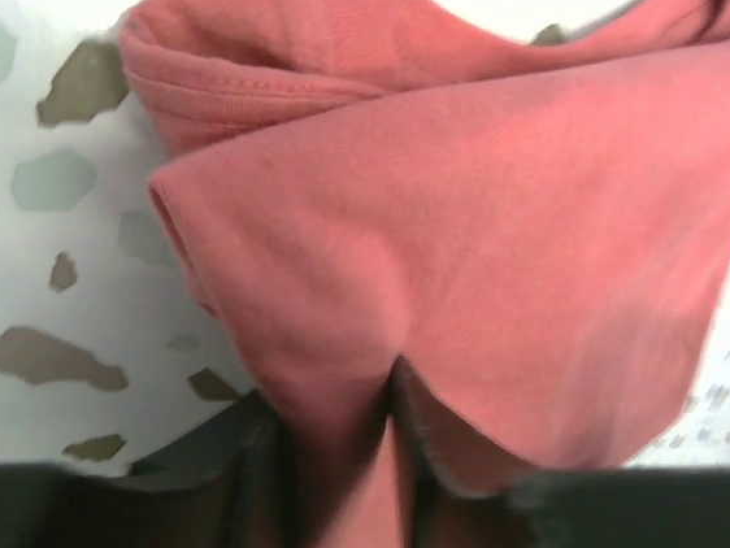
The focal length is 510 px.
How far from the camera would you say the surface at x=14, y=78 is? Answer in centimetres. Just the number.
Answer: 9.3
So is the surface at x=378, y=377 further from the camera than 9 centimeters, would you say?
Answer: Yes.
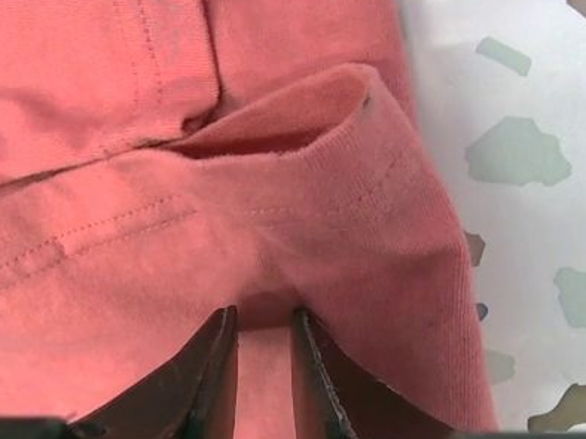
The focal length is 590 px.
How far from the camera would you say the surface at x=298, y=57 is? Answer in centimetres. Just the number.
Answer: 12.2
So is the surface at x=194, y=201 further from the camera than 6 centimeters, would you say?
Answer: Yes.
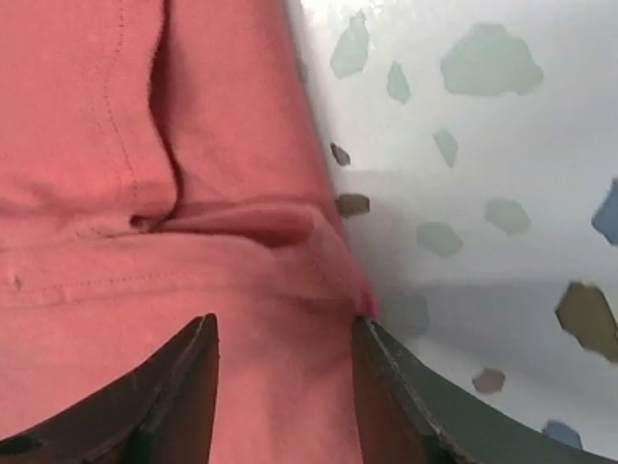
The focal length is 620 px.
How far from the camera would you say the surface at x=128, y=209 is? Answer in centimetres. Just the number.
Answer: 17.5
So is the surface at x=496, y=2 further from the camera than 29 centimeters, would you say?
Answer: No.
